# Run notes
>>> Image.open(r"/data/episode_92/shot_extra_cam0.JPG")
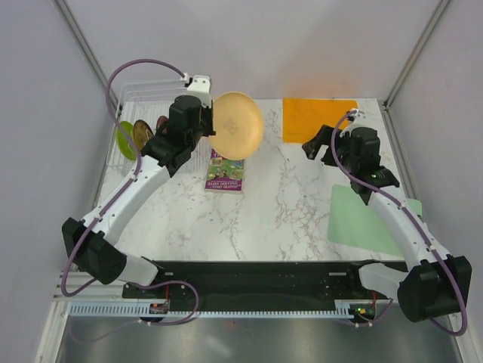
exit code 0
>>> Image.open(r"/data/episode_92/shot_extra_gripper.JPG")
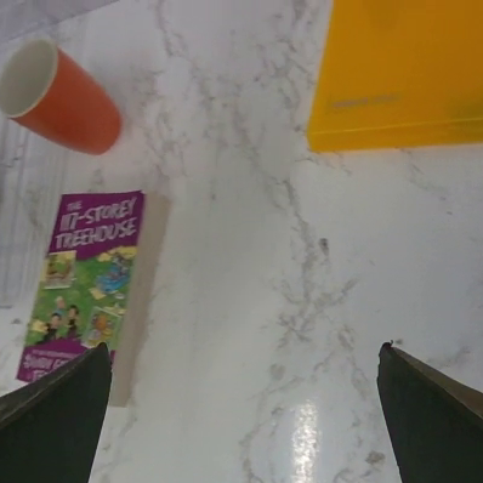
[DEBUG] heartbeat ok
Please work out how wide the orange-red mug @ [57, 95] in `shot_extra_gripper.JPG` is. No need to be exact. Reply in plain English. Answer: To fit around the orange-red mug @ [57, 95] in `shot_extra_gripper.JPG`, the fingers should spread 3 inches.
